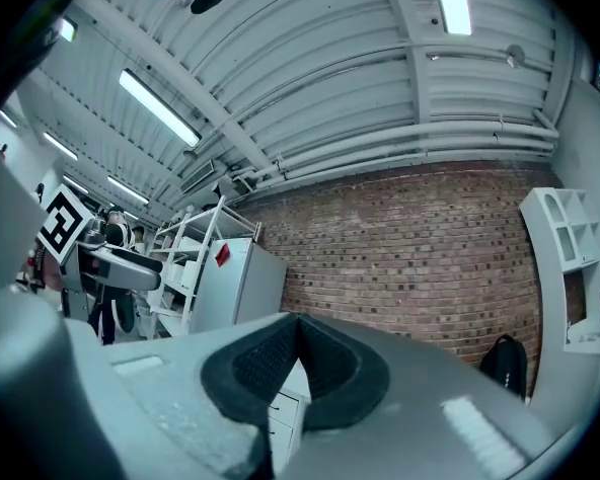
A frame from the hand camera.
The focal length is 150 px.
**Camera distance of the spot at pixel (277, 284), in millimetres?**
Approximately 1331 millimetres

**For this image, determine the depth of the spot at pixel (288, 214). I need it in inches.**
Approximately 73.5 inches

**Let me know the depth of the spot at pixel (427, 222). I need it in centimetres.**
Approximately 110.0 centimetres

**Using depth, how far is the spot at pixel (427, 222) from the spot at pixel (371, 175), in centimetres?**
Approximately 76.6 centimetres

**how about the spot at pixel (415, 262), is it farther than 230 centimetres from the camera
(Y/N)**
N

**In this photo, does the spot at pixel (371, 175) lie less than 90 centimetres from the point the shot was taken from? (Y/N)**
N

